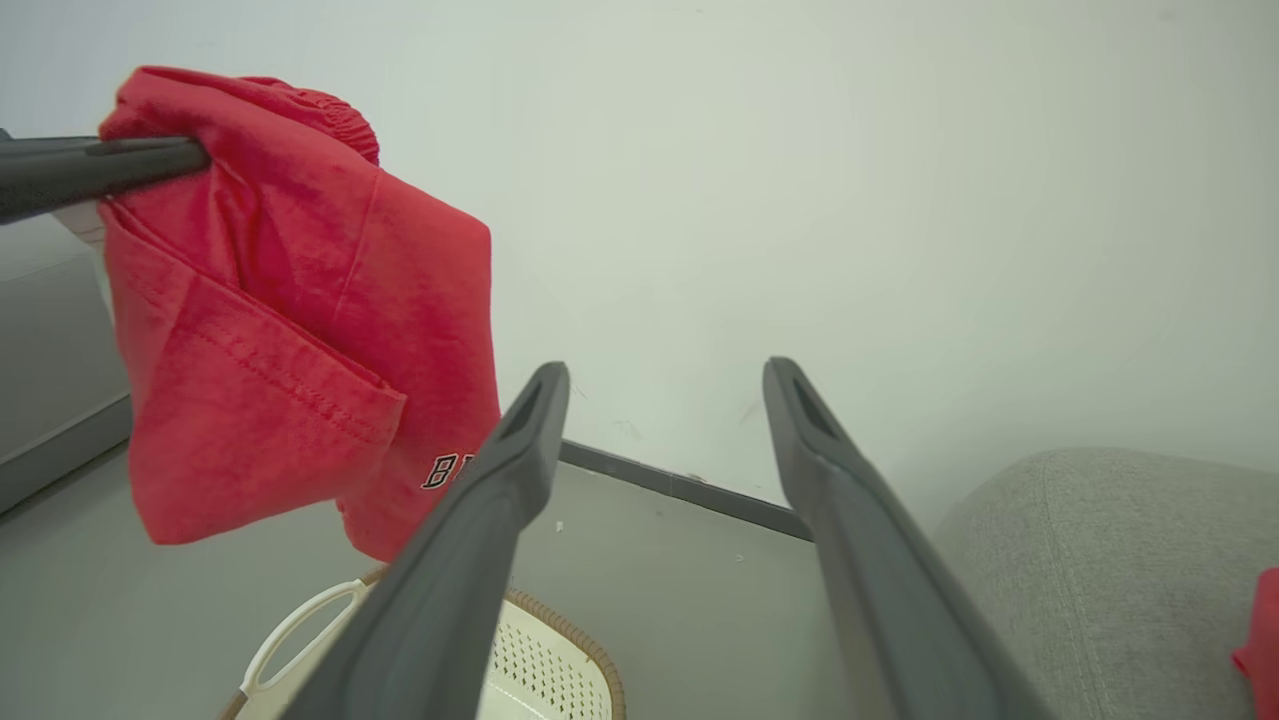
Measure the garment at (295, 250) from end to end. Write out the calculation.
Actual span ≈ 15.5 cm
Opposite edges: (286, 84), (309, 503)
Span in pixels = sqrt((309 - 286)^2 + (503 - 84)^2) = 420 px
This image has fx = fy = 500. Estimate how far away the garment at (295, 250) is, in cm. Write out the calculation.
Distance from the camera = focal length * actual span / span in pixels = 500 * 15.5 / 420 = 18.5 cm
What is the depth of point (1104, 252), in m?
0.353
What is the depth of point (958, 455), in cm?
48.7
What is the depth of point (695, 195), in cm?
47.2
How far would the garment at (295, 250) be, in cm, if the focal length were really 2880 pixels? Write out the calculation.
Distance from the camera = focal length * actual span / span in pixels = 2880 * 15.5 / 420 = 106.3 cm
